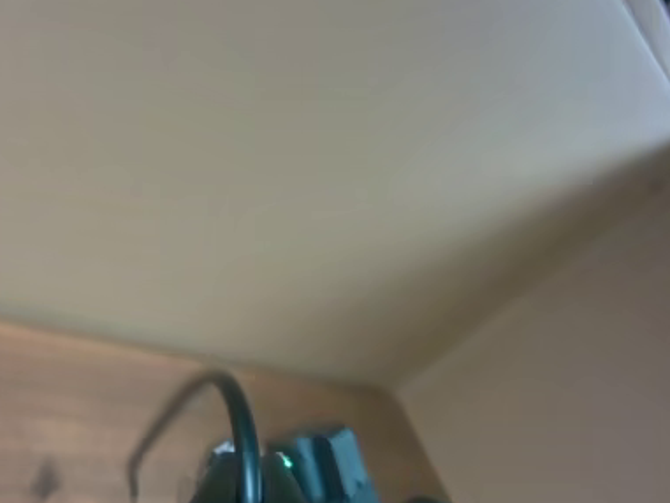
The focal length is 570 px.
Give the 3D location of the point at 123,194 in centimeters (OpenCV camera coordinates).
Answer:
(-24.1, -6.6, 62.8)

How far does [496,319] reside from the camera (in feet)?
3.81

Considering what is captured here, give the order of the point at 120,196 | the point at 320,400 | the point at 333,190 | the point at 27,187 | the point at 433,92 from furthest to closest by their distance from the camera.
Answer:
the point at 320,400 > the point at 333,190 > the point at 433,92 > the point at 120,196 > the point at 27,187

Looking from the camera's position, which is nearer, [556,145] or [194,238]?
[194,238]

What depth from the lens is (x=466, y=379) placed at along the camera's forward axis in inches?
46.21

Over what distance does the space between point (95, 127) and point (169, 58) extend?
0.340ft

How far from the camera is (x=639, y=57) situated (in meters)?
0.80

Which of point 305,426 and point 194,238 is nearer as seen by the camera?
point 194,238

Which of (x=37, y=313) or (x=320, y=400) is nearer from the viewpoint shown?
(x=37, y=313)

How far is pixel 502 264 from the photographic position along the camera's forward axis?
104.6cm

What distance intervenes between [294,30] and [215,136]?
0.452 ft

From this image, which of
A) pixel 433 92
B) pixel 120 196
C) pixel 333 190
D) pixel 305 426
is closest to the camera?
pixel 120 196

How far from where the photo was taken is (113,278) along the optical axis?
713 mm

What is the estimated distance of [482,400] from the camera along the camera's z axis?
3.735 feet

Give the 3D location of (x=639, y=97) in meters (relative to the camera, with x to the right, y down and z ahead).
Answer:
(0.415, -0.211, 0.858)

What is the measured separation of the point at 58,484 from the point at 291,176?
447mm

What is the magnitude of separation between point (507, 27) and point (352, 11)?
198 millimetres

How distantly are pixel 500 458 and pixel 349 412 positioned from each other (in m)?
0.29

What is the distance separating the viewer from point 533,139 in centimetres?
83.5

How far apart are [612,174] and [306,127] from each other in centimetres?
56.4

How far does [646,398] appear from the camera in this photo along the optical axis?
3.160 feet

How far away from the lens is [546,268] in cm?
110.4

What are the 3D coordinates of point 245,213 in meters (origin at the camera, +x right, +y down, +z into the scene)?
(-0.116, -0.048, 0.723)
